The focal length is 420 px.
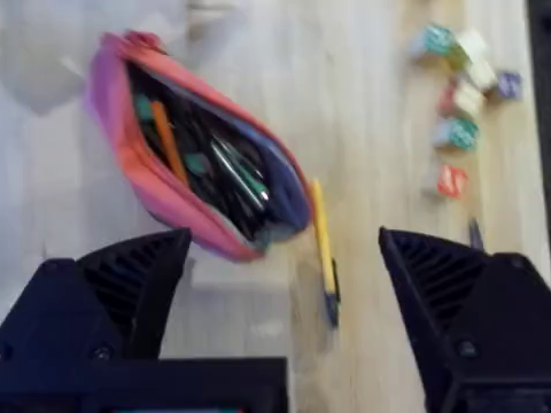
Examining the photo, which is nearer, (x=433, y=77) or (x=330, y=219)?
(x=330, y=219)

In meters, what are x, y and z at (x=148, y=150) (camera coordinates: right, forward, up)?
(-0.096, 0.318, 0.042)

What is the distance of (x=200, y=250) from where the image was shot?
1.273ft

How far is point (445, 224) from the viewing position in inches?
17.85

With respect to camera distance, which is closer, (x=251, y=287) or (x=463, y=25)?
(x=251, y=287)

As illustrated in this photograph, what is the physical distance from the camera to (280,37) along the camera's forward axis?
1.399 ft

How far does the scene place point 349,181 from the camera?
16.96 inches

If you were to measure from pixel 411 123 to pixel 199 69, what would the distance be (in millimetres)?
231

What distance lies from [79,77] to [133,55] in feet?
0.36

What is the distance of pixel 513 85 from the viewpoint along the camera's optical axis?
17.91 inches

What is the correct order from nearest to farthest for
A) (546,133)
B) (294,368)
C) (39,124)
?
(39,124) → (294,368) → (546,133)

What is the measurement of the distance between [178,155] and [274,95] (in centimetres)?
12.3

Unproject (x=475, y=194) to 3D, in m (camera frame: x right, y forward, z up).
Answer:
(0.224, 0.466, 0.014)

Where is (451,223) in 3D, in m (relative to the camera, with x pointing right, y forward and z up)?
(0.192, 0.455, -0.018)

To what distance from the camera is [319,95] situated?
1.414ft

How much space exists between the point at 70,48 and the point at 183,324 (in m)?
0.27

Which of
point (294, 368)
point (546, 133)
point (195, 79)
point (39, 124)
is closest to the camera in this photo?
point (195, 79)

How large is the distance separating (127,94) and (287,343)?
26.0 centimetres

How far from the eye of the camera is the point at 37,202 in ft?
1.18

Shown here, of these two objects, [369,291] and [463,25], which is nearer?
[369,291]

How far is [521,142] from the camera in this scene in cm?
48.8

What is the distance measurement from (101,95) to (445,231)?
36.1cm

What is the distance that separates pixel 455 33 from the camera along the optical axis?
0.45 metres
